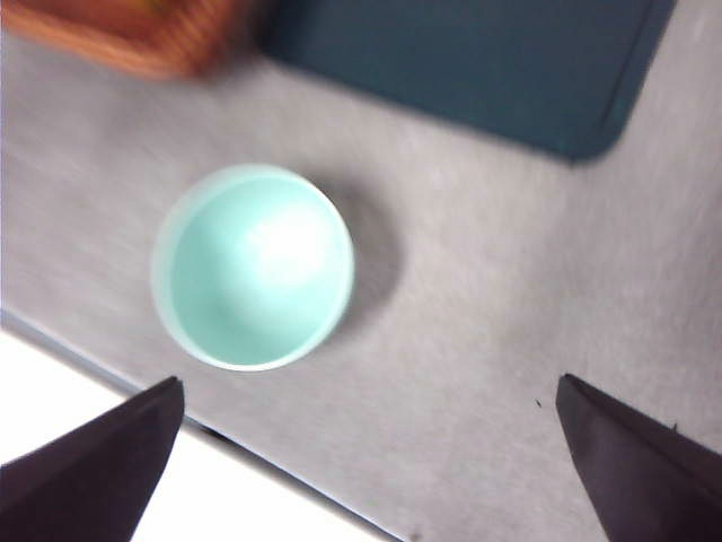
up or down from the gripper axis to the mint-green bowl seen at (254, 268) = down
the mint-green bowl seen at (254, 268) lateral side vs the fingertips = left
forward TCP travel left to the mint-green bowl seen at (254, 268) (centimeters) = 22
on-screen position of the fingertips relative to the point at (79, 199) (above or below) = below
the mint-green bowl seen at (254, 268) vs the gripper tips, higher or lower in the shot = higher
